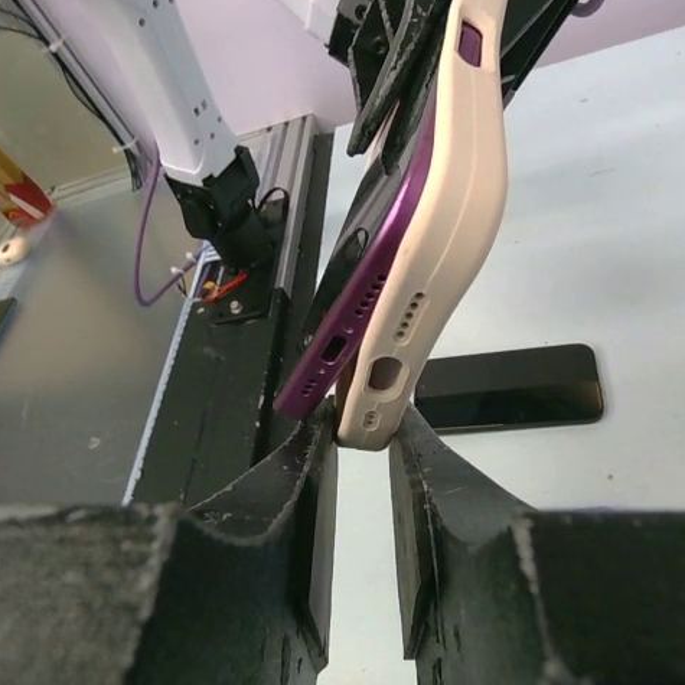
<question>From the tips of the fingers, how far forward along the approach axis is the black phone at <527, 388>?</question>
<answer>17.2 cm</answer>
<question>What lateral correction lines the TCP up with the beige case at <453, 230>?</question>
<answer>1.5 cm right</answer>
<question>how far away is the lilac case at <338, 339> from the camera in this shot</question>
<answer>11.6 cm</answer>
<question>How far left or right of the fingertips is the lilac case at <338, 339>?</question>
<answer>0.6 cm left</answer>
